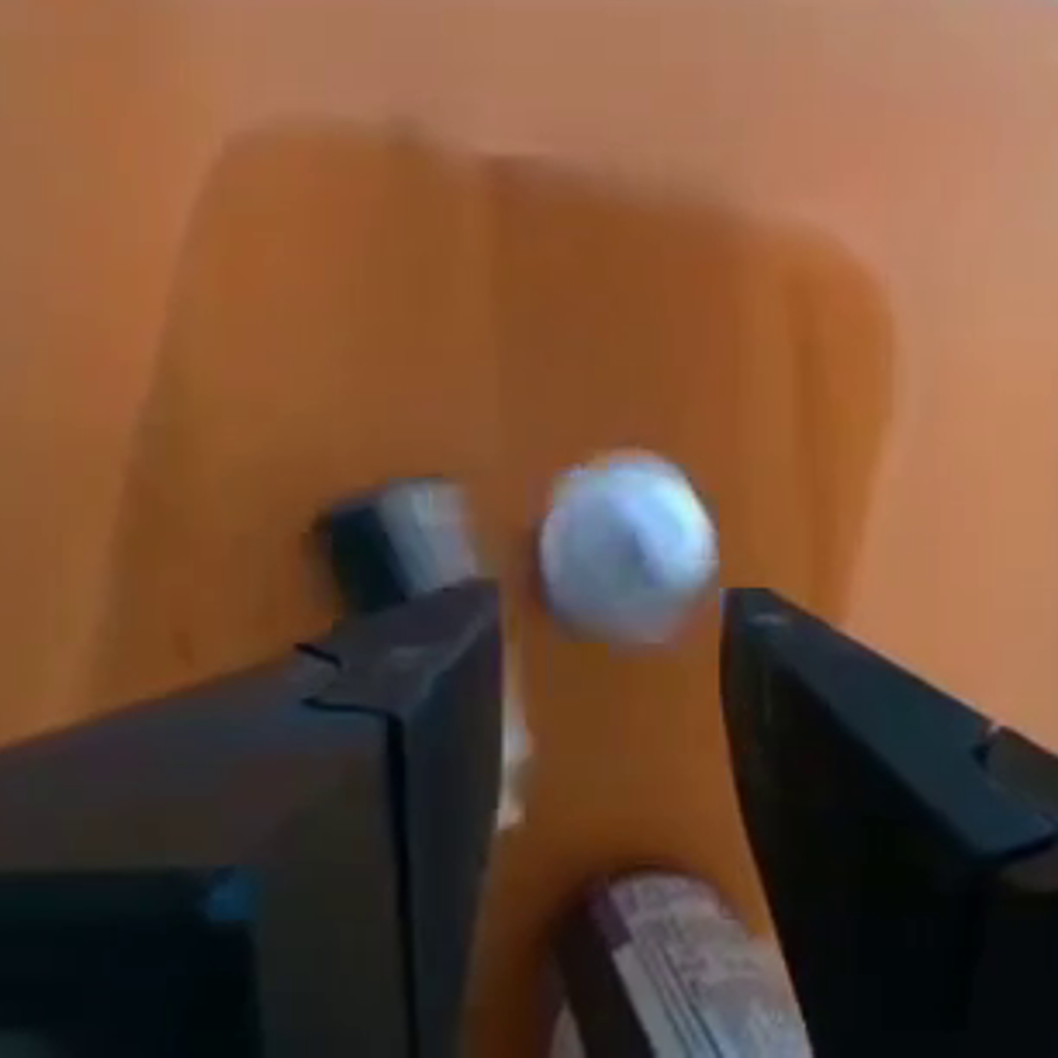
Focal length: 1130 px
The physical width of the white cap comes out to 0.024 metres.
